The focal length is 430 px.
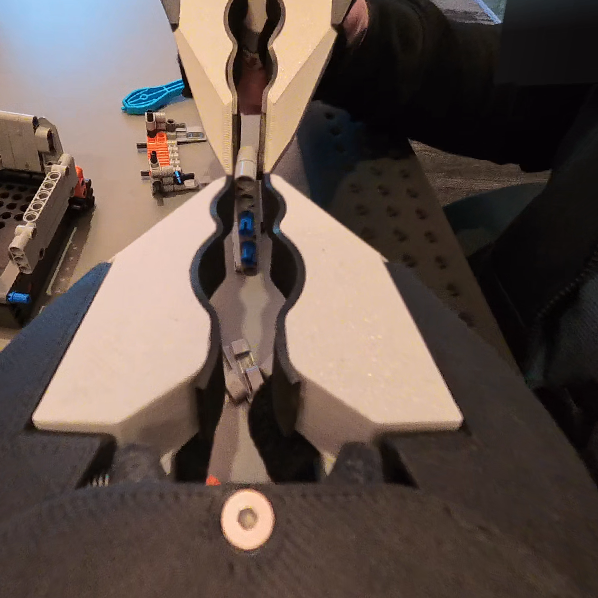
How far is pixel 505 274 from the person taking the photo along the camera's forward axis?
1.056ft

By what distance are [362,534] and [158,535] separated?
0.91 inches

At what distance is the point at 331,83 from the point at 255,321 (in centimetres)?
17.5

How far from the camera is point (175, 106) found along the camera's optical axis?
0.354m

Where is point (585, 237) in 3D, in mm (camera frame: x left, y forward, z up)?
(-162, 263, 39)

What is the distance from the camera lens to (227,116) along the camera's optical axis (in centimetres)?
14.0

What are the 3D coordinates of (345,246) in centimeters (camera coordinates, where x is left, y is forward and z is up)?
(-1.0, 10.1, 1.3)

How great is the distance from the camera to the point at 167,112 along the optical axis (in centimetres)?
34.8

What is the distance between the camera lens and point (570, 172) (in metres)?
0.271

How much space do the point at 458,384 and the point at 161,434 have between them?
48 mm

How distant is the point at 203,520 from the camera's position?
2.11 inches

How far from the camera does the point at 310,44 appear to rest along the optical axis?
0.148 metres

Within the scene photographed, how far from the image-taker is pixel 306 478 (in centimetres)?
23.4

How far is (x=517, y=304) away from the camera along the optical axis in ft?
1.011

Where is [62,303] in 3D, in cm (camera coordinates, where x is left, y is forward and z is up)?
(4.7, 8.1, -0.1)
